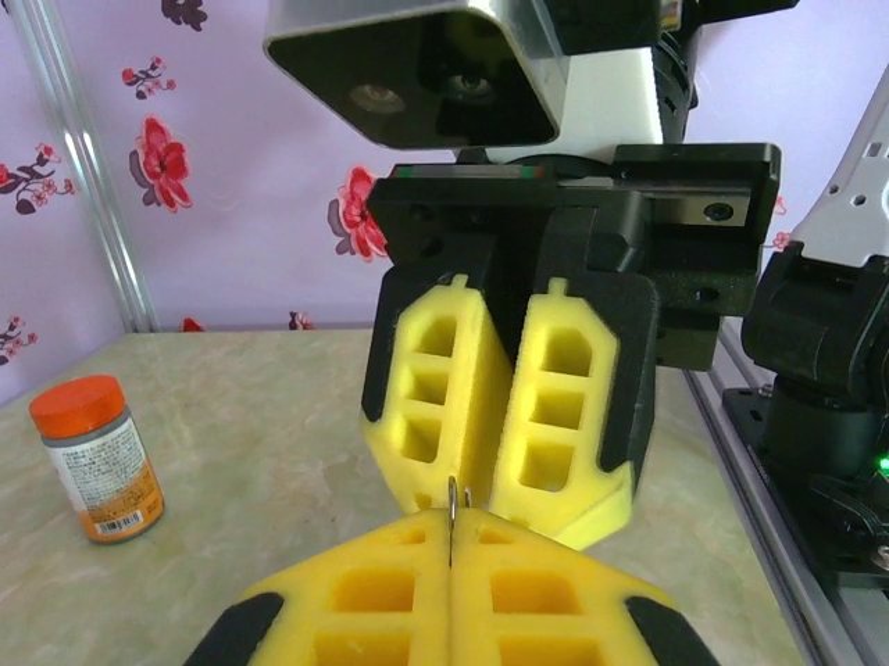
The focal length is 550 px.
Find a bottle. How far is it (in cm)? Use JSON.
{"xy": [81, 416], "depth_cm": 34.2}
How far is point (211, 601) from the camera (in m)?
0.327
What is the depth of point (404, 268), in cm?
13.4
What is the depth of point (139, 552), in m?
0.369
